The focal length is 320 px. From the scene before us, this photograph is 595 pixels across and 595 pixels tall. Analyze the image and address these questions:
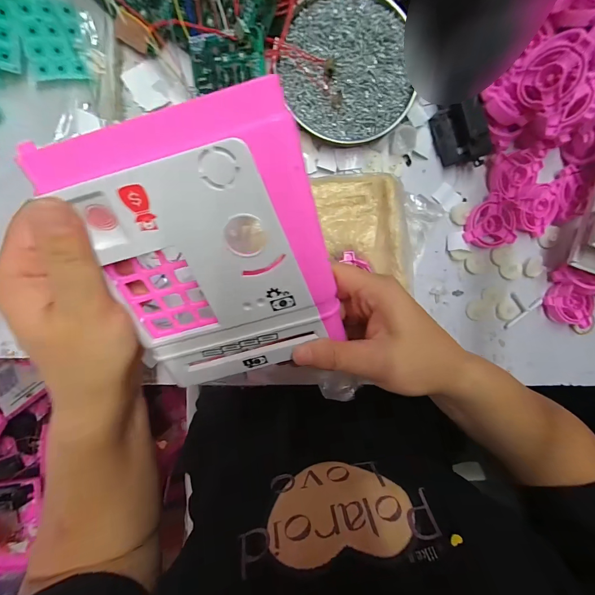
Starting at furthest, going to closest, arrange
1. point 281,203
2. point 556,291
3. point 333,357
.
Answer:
point 556,291, point 333,357, point 281,203

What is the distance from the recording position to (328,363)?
7.99 inches

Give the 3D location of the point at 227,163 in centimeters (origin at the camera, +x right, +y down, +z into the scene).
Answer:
(-3.2, -6.2, 14.8)

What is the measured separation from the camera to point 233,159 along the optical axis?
5.81 inches

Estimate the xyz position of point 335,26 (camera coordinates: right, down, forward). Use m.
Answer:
(0.036, -0.255, 0.300)

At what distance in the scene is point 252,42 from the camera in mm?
283

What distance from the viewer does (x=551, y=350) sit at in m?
0.35

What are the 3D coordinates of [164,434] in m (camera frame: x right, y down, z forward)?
(-0.309, 0.320, 0.747)

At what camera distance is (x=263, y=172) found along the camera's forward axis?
0.501ft

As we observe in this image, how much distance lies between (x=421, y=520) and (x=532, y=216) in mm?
308

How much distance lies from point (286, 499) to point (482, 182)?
0.36m

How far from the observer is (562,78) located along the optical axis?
26.7 centimetres

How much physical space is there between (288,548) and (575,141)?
1.479ft

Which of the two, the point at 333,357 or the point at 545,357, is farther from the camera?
the point at 545,357

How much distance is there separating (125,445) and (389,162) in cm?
34.5

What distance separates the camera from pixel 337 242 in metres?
0.31

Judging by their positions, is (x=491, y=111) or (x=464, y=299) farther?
(x=464, y=299)

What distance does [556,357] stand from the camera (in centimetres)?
35.2

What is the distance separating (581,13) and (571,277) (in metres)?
0.25

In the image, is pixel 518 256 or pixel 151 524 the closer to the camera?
pixel 151 524

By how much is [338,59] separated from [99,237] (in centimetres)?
28.0

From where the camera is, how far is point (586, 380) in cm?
35.4

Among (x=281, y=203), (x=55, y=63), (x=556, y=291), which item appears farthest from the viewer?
(x=556, y=291)
